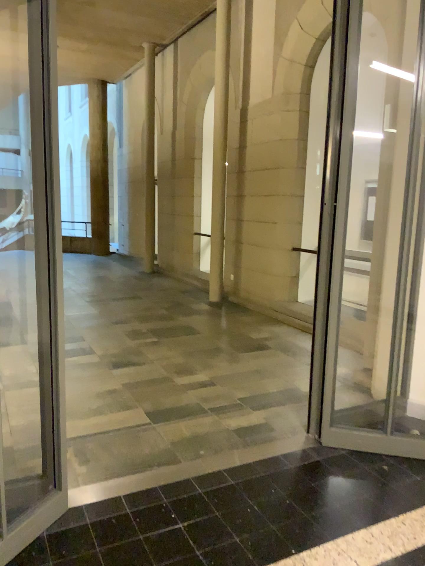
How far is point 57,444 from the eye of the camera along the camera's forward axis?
7.84 ft

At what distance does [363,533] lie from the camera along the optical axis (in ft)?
7.44

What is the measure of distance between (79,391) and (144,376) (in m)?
0.59

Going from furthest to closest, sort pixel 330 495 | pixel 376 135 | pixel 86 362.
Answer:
pixel 86 362, pixel 376 135, pixel 330 495

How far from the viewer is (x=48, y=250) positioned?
2.13 m

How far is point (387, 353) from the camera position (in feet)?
9.57

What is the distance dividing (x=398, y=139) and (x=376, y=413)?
1840 millimetres

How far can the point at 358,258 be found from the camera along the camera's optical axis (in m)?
2.89

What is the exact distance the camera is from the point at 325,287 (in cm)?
304

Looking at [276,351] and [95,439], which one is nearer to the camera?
[95,439]

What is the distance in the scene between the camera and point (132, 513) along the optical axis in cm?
237

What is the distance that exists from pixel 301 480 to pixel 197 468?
23.7 inches

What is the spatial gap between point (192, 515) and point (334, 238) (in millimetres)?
1743

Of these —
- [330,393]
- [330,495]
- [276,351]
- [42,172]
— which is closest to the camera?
[42,172]

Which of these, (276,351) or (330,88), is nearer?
(330,88)

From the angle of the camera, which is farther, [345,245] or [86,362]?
[86,362]

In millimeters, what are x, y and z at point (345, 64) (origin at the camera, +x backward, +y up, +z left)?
(-2752, 1243, -780)

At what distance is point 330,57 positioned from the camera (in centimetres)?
287

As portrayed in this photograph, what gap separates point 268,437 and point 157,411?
2.81 feet

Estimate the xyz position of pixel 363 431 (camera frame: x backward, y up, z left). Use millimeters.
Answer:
(-3037, -996, -975)

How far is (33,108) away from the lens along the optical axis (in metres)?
2.07

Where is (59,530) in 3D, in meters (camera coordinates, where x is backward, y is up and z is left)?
(-2.22, -1.20, 0.71)

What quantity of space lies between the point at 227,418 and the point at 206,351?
1486 millimetres
